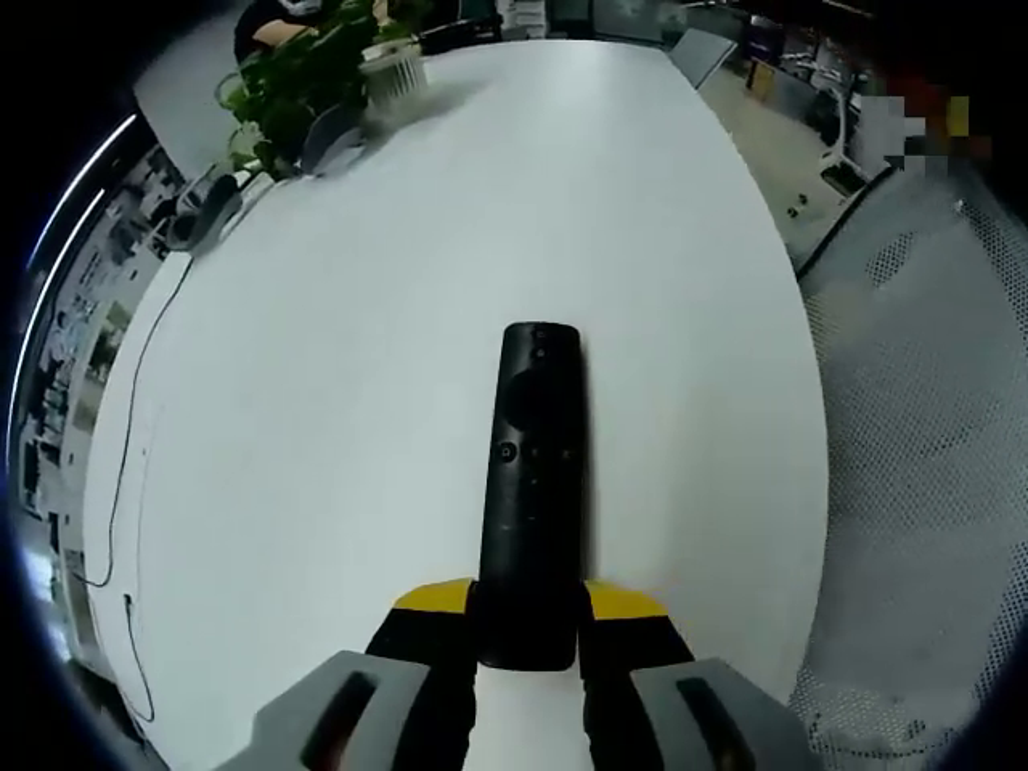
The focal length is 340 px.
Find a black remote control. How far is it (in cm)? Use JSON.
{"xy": [526, 598], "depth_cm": 10.3}
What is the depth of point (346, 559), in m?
0.144
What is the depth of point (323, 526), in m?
0.151
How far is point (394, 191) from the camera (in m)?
0.247
